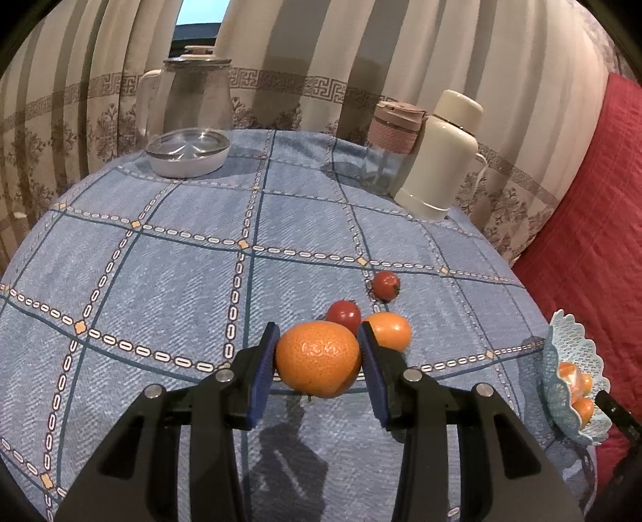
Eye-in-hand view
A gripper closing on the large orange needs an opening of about 3.9 centimetres.
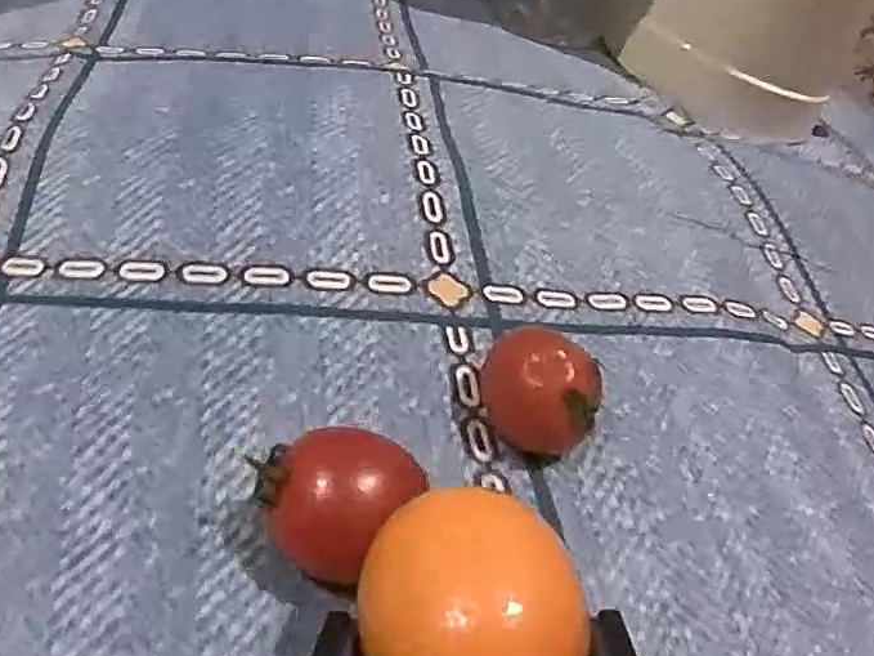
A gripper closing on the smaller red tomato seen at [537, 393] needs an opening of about 2.9 centimetres.
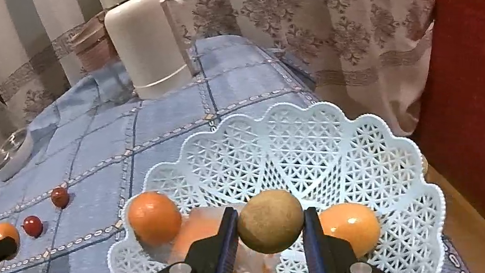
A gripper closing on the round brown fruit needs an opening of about 2.7 centimetres.
